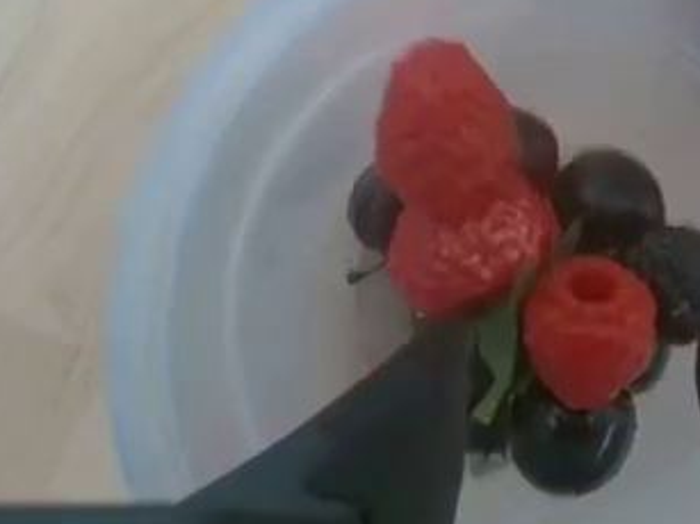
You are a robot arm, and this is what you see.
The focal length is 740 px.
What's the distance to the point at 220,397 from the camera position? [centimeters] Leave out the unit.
17.1

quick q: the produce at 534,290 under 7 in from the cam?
Yes.

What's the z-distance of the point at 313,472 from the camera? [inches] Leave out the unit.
2.6

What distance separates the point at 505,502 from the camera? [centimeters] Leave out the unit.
17.0

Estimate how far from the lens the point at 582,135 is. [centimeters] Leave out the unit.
17.2

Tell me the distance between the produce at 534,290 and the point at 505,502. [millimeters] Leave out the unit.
74

